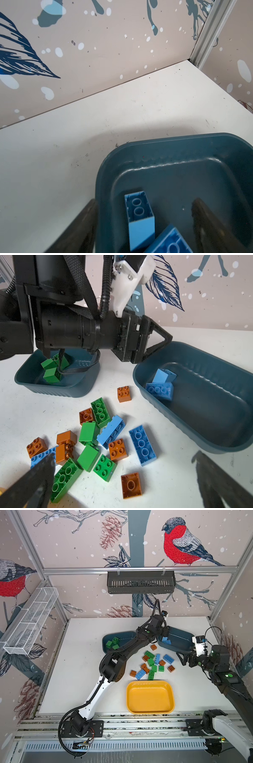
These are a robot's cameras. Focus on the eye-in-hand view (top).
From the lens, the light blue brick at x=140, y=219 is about 17.0 cm away.
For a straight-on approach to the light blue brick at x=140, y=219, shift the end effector 0.4 cm to the left and 8.4 cm down.
